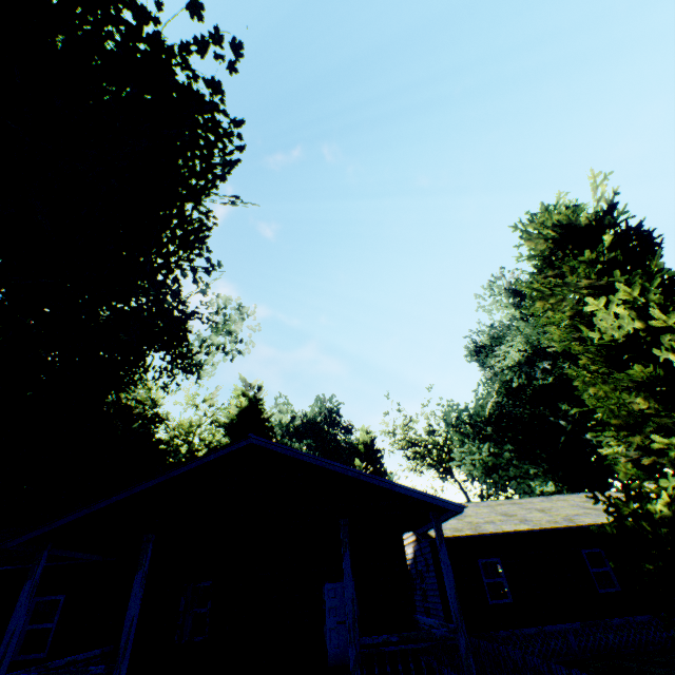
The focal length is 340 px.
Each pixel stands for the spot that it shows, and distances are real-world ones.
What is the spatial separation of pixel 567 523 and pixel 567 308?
11483 millimetres

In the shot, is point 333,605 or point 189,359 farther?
point 189,359

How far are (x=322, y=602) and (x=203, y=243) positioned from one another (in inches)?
671

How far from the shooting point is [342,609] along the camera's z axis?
1179 centimetres

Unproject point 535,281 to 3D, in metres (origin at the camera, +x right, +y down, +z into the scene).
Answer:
(6.70, -1.91, 11.43)

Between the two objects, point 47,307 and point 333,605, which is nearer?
point 333,605

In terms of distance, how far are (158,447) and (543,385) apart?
32615 mm

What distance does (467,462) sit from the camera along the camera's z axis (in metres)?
37.2

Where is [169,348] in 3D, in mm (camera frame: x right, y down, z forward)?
(-12632, 832, 25344)

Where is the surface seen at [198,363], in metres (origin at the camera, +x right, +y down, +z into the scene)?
(-11.17, 2.08, 27.19)

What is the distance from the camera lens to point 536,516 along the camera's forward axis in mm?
17047

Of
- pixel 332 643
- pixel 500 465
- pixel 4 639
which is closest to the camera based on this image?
pixel 4 639

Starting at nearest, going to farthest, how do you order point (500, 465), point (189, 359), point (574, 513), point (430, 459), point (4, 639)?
point (4, 639)
point (574, 513)
point (189, 359)
point (500, 465)
point (430, 459)

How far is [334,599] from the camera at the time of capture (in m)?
11.9

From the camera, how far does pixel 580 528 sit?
53.4ft

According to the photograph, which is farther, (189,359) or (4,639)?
(189,359)

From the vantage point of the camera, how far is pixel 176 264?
1722 cm

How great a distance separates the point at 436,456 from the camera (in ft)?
173

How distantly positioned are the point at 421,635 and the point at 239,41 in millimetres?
21903

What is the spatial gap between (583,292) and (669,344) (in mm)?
2770

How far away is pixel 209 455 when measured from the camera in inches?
365

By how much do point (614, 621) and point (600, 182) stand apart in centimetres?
1746

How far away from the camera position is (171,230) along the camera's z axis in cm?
1523
